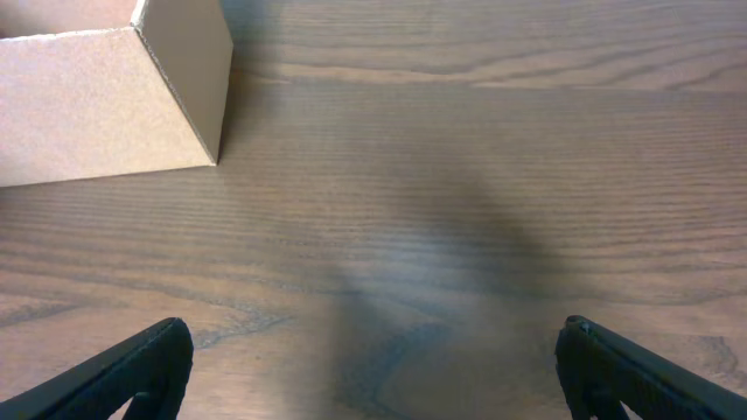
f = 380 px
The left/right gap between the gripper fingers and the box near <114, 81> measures 13 centimeters to the left.
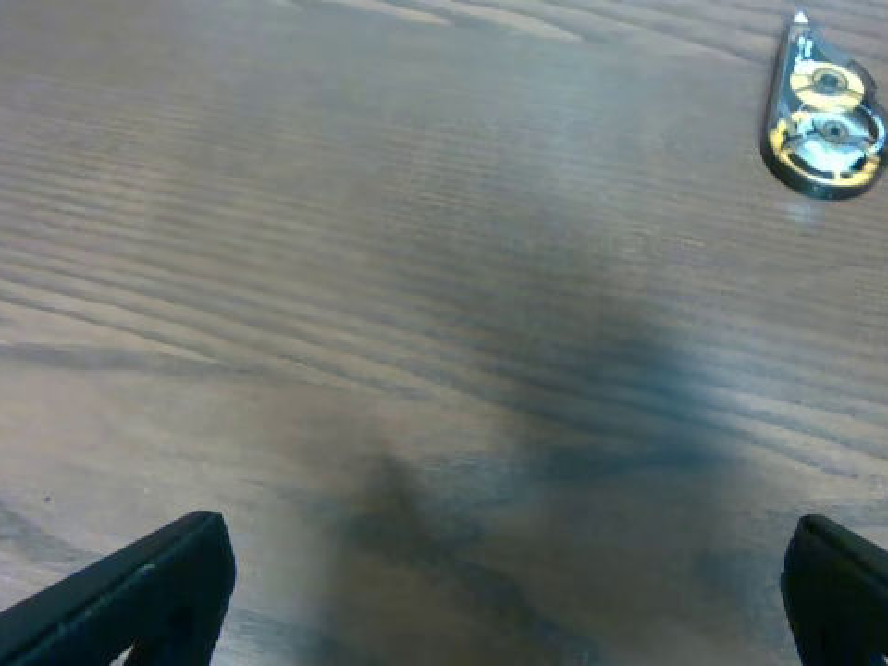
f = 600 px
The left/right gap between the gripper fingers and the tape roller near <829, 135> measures 12 centimeters to the right.
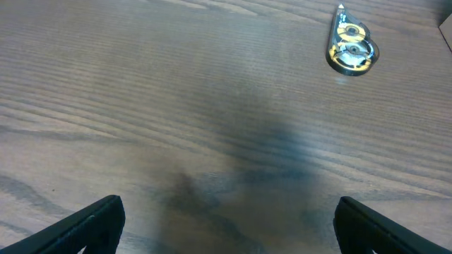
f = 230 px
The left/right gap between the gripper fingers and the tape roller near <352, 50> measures 12 centimeters to the right.
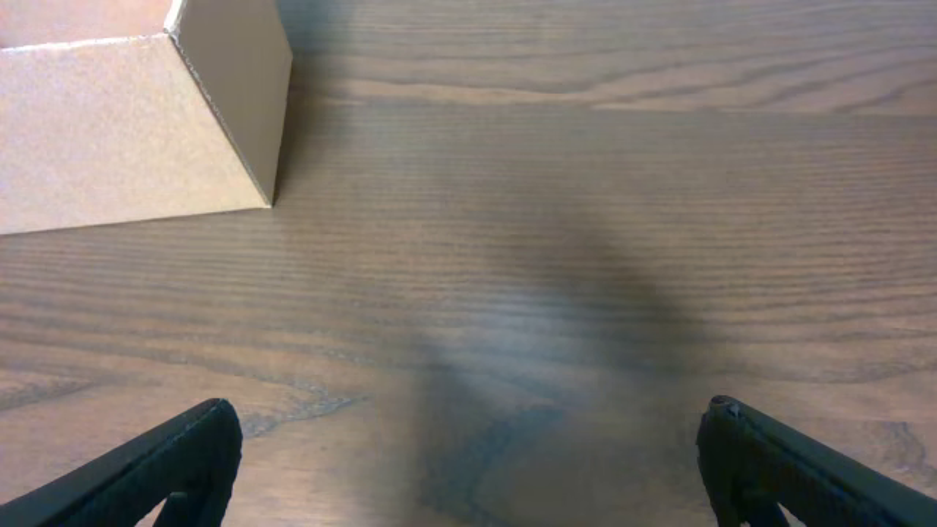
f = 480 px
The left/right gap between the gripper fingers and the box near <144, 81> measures 12 centimeters to the left.
